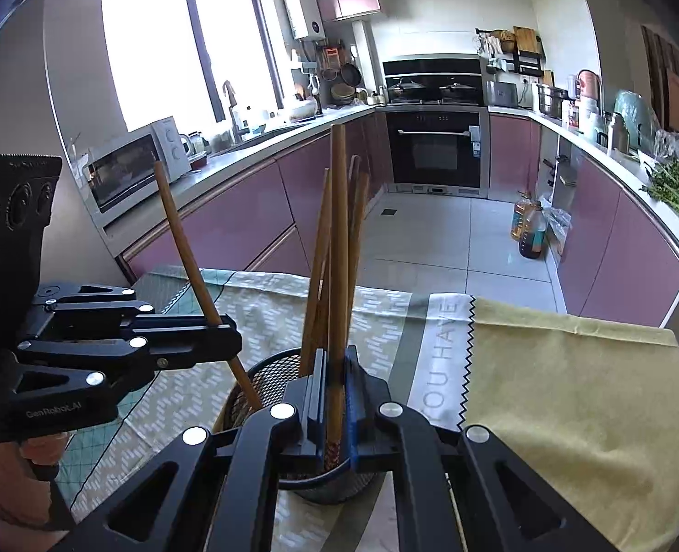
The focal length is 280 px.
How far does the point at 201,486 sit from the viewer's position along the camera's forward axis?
5.0 cm

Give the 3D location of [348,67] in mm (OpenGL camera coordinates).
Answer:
(102, 1993, -2152)

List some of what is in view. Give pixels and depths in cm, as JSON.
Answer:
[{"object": "yellow cloth", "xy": [560, 383], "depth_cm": 18.5}, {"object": "holder", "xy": [262, 383], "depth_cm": 16.3}]

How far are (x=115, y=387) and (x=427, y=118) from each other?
231.2cm

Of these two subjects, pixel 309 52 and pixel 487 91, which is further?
pixel 309 52

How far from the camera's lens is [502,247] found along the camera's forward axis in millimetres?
1535

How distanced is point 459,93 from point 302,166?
1.52 meters

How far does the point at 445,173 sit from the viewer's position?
6.853 ft

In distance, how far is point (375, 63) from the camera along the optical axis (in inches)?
82.73

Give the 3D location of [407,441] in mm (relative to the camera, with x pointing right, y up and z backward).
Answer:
(18, -43, -63)

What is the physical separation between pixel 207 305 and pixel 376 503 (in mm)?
180

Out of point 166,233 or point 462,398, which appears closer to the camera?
point 462,398

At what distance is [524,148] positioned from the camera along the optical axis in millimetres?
1637

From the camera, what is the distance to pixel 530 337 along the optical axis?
231 millimetres

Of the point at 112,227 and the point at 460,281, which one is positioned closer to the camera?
the point at 112,227

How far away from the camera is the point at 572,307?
880 millimetres

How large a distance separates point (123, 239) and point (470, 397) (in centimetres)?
76.1

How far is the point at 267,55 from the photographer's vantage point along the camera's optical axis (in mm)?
1711
